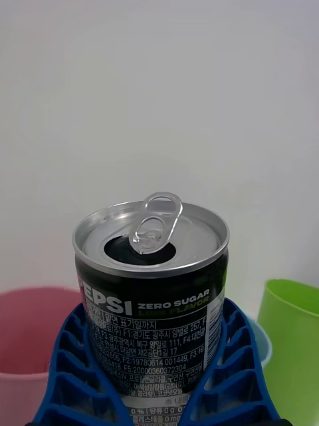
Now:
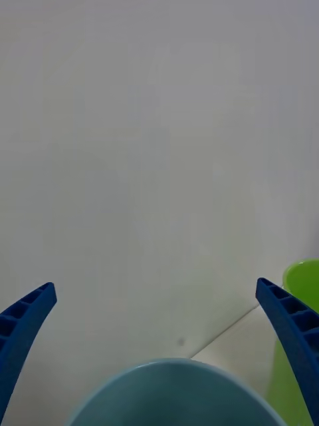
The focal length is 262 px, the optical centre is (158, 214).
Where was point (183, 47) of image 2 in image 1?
[229, 141]
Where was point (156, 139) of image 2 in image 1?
[206, 183]
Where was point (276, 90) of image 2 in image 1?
[275, 171]
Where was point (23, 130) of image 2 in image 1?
[152, 165]
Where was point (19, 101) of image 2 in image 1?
[155, 153]
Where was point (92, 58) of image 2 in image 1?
[188, 139]
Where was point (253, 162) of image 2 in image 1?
[256, 210]
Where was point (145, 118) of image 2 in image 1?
[203, 171]
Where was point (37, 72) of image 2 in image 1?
[165, 142]
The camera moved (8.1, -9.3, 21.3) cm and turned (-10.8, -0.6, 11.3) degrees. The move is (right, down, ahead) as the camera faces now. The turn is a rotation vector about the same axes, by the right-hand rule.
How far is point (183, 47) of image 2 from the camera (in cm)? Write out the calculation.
In image 1: (229, 141)
Lens distortion: small
Without the rotation = (229, 141) rotated by (10.8, 0.6, -11.3) degrees = (216, 70)
Shift in x = 216 - 183 = 33 px
Pixels from centre = 216 - 158 = 58 px
Depth = (focal length × move right - pixels from centre × move ahead) / shift = (262 × 8.1 - 58 × 21.3) / 33 = (2122.2 - 1235.4) / 33 = 886.8 / 33 = 26.9 cm
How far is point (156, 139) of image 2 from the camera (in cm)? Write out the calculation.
In image 1: (206, 183)
Lens distortion: small
Without the rotation = (206, 183) rotated by (10.8, 0.6, -11.3) degrees = (199, 122)
Shift in x = 199 - 156 = 43 px
Pixels from centre = 199 - 158 = 41 px
Depth = (focal length × move right - pixels from centre × move ahead) / shift = (262 × 8.1 - 41 × 21.3) / 43 = (2122.2 - 873.3) / 43 = 1248.9 / 43 = 29.0 cm
